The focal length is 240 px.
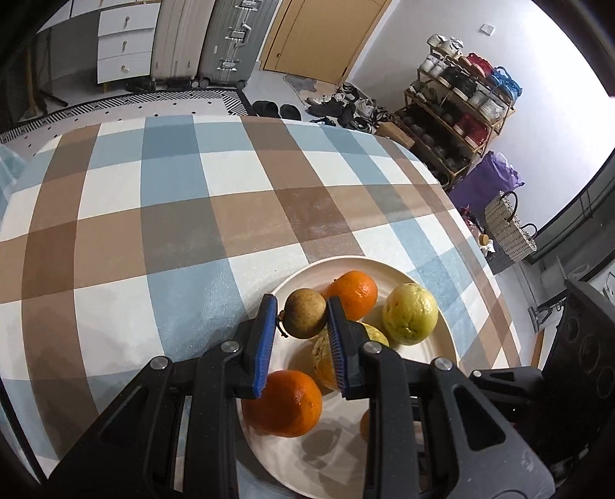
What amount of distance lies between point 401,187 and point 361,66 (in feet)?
7.676

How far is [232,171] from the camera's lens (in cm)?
22.8

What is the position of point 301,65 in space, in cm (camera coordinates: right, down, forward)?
(0.5, -162.0, 176.0)

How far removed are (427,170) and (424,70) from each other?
1.310 metres

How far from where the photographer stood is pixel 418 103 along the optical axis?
1.289 metres

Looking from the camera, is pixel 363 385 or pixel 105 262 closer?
pixel 363 385

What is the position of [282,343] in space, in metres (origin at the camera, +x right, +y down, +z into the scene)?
(-0.013, 0.069, 0.148)

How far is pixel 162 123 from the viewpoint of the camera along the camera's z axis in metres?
0.230

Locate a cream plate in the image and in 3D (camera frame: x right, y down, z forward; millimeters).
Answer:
(442, 338), at (136, 95, 184)

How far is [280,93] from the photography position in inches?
57.55

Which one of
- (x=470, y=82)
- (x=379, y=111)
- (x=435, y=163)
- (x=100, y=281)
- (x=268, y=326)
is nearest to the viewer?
(x=268, y=326)

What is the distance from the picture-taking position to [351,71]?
195.7 centimetres

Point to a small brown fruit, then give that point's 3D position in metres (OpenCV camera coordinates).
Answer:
[305, 313], at (0.002, 0.035, 0.111)

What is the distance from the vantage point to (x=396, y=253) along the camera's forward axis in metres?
0.253

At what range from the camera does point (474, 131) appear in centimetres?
103.0

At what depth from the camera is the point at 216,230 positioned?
18.5 centimetres

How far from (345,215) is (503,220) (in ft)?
3.322

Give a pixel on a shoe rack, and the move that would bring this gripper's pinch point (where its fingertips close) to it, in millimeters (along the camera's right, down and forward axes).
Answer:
[457,111], offset (1024, -875, 993)

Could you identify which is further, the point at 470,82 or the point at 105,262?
the point at 470,82

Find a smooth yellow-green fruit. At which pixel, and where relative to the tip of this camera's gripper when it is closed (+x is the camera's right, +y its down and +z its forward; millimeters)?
(410, 314), offset (81, 20, 25)

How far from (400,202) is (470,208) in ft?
3.971
